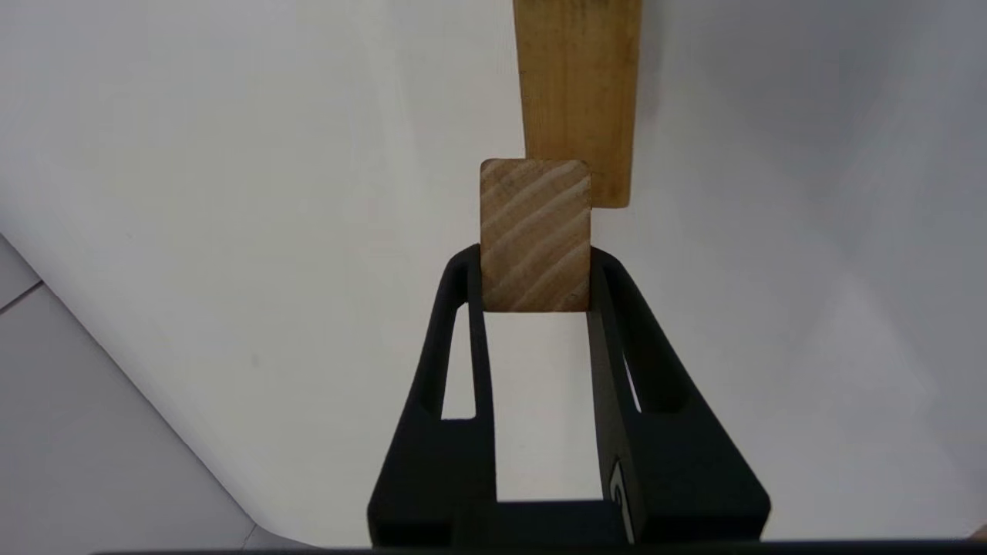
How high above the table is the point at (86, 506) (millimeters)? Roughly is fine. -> Its height is 84 millimeters.
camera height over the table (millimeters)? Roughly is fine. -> The camera is at 170 millimeters.
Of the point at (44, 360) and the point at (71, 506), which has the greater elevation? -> The point at (71, 506) is higher.
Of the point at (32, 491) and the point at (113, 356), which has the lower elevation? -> The point at (113, 356) is lower.
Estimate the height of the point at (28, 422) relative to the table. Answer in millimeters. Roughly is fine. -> It's 65 millimeters up.
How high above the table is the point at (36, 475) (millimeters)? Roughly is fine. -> Its height is 87 millimeters.
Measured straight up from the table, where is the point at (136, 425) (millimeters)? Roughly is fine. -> It's 19 millimeters up.
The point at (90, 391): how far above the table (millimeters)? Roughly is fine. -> It's 25 millimeters up.
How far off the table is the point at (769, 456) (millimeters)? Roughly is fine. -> It's 0 millimeters up.
